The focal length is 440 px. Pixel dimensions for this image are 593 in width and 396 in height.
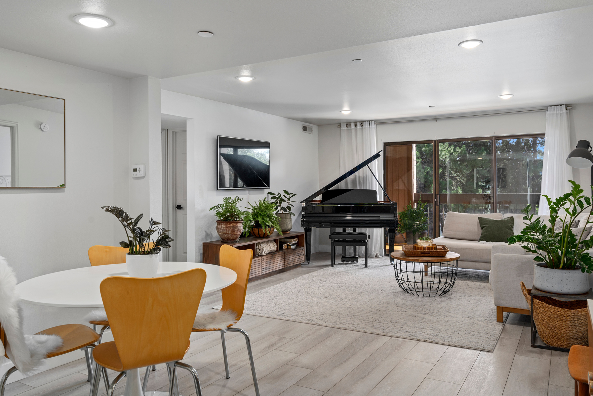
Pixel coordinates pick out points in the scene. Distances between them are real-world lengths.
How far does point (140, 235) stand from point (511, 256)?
3.01 metres

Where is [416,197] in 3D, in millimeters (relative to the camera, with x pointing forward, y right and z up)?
(7498, 2072, 5)

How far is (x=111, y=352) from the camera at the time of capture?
207cm

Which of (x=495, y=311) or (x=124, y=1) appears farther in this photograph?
(x=495, y=311)

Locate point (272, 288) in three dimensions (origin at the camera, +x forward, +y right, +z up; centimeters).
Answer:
(528, -28, -108)

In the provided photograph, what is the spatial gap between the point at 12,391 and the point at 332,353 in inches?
81.7

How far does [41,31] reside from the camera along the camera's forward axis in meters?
2.66

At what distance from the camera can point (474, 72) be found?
435 centimetres

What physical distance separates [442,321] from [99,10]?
3.55m

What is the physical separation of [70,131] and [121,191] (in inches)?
25.6

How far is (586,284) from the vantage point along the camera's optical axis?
3.03 m

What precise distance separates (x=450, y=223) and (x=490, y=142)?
155cm

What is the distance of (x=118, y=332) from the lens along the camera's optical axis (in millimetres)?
1827

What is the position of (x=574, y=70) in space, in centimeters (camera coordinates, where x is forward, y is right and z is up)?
(429, 277, 127)

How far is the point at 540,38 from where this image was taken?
3.32 meters

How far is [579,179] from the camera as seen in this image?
20.0 ft

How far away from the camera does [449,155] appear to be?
7.20m

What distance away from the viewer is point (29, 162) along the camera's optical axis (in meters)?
3.10

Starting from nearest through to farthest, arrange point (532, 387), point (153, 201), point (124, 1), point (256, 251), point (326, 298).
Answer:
1. point (124, 1)
2. point (532, 387)
3. point (153, 201)
4. point (326, 298)
5. point (256, 251)

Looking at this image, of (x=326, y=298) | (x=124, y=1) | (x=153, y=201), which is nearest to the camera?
(x=124, y=1)

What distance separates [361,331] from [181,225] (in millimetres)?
3457

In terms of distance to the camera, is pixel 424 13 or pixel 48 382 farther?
pixel 48 382

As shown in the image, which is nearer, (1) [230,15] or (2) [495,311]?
(1) [230,15]
